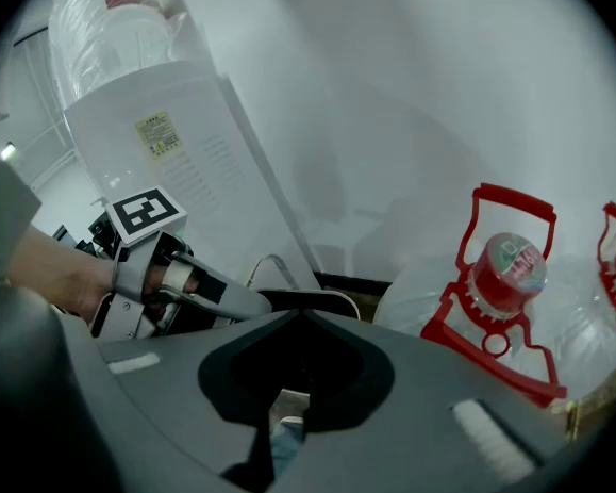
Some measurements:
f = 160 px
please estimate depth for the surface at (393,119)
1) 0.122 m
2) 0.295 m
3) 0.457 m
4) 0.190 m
4

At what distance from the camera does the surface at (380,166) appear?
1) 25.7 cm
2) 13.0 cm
1

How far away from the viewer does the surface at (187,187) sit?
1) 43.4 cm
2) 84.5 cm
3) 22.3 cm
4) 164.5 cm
3

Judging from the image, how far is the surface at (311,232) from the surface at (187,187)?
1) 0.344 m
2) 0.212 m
1

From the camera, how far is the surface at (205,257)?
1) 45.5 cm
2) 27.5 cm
2

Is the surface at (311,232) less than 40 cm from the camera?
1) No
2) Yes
1

